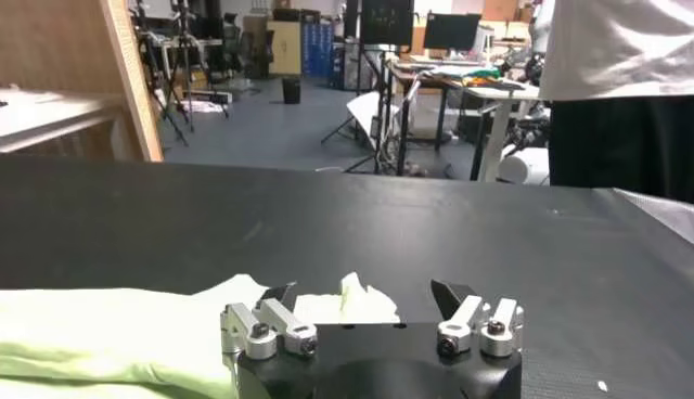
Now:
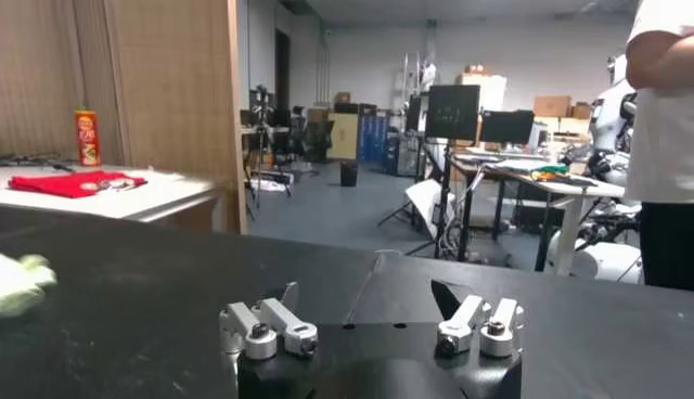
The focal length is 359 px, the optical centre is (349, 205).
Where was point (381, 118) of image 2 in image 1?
[325, 26]
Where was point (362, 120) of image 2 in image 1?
[305, 29]
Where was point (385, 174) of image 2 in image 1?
[331, 88]
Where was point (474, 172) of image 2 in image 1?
[410, 81]
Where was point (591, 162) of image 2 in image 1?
[528, 66]
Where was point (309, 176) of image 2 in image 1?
[249, 94]
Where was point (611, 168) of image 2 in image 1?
[543, 71]
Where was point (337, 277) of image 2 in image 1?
[205, 198]
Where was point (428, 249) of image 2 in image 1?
[368, 164]
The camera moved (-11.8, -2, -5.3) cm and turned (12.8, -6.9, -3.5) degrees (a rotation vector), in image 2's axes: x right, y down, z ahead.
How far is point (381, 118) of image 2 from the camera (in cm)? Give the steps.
In image 1: (325, 26)
Lens distortion: small
Corrected for the turn = (325, 26) rotated by (-12.8, 6.9, 3.5) degrees = (376, 118)
Disparity in x = 376 - 381 = -5 px, too small to triangulate
Estimated depth ≈ 772.6 cm
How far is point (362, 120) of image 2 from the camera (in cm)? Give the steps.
In image 1: (305, 29)
Lens distortion: small
Corrected for the turn = (305, 29) rotated by (-12.8, 6.9, 3.5) degrees = (358, 120)
Disparity in x = 358 - 362 = -4 px, too small to triangulate
Estimated depth ≈ 785.3 cm
